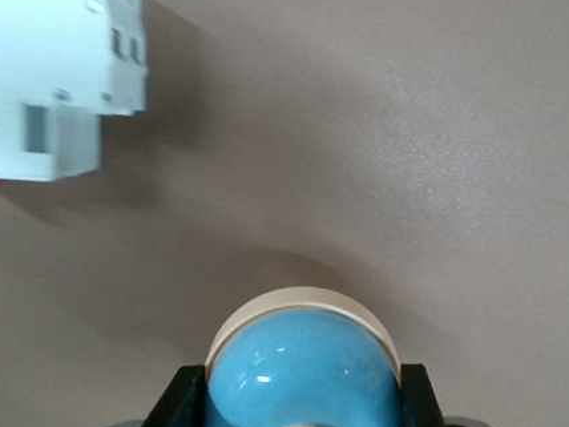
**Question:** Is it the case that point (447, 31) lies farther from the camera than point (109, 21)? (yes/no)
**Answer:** Yes

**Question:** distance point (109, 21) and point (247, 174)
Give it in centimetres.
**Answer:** Roughly 6.9 cm

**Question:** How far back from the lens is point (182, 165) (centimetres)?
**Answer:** Roughly 19.4 cm

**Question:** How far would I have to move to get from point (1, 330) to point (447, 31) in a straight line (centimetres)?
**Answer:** Roughly 20.3 cm

